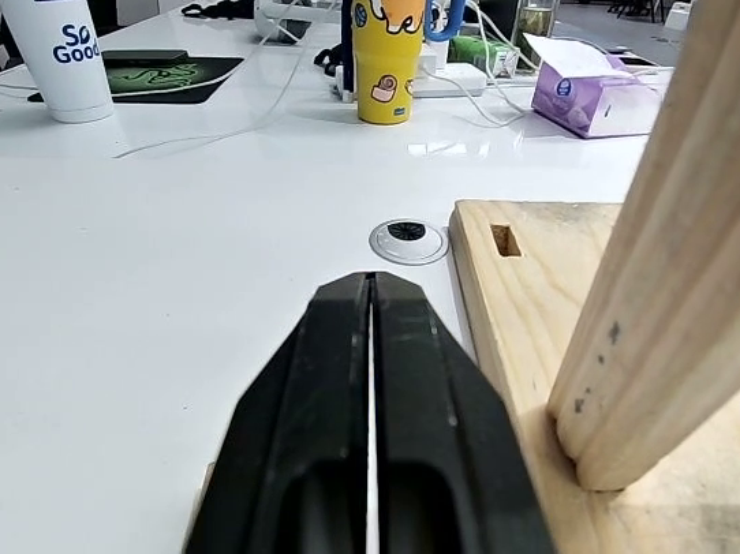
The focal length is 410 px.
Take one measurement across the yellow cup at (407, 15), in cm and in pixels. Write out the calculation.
Physical span ≈ 13.2 cm
Endpoints: (352, 15), (462, 15)
Span in pixels = 462 - 352 = 110 px
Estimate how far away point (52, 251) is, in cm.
28.2
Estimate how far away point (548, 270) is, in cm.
23.6
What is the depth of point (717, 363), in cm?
9.5
